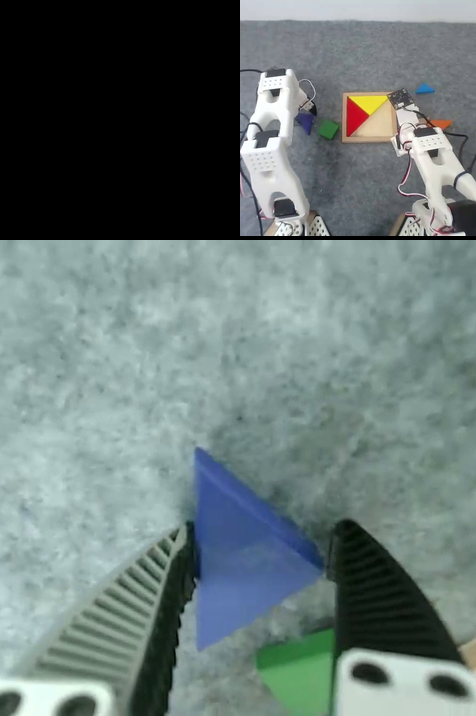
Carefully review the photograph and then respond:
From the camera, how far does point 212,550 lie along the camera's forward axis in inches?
4.72

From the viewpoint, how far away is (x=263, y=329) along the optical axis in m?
0.10

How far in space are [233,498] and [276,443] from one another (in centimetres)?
1.9

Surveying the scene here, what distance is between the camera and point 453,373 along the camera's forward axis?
0.11m

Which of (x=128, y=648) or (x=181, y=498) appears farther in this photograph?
(x=181, y=498)

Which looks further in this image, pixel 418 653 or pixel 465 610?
pixel 465 610

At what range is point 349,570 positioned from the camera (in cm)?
10.4

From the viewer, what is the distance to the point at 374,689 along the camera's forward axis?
71 mm

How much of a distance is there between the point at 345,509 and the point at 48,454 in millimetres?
83

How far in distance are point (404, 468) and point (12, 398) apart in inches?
4.05

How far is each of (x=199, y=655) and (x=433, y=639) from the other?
93 mm

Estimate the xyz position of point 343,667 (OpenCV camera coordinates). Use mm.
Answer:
(17, 31, 75)

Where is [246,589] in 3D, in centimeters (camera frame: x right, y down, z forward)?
(0.2, 3.1, 12.7)

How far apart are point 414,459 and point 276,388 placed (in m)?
0.04

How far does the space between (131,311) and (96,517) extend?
0.189ft

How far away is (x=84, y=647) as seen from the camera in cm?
8.4

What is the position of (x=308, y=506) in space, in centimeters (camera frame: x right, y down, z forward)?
(2.0, 0.8, 12.8)

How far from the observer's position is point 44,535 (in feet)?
0.43

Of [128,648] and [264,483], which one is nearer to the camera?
[128,648]

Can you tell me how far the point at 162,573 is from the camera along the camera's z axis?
0.10 meters

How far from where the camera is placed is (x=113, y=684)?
7.6cm
